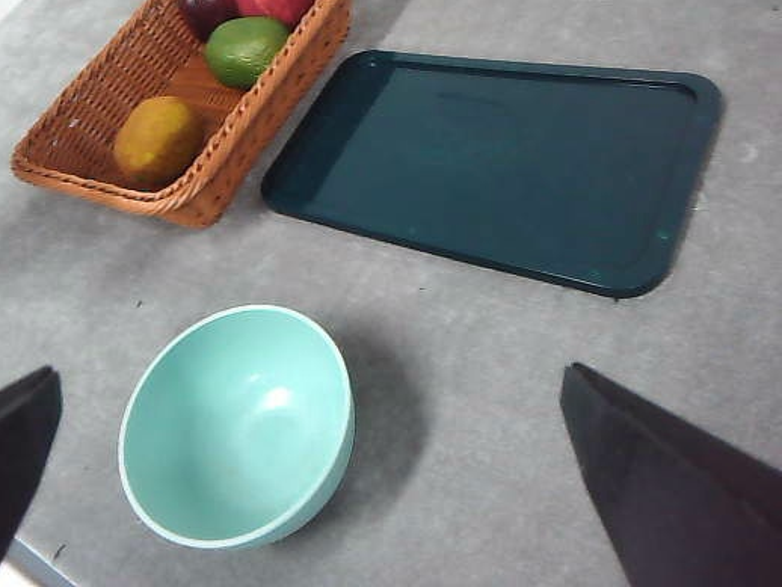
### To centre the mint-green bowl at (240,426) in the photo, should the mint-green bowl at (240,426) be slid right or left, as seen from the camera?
Right

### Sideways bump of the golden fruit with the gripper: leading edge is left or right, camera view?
Left

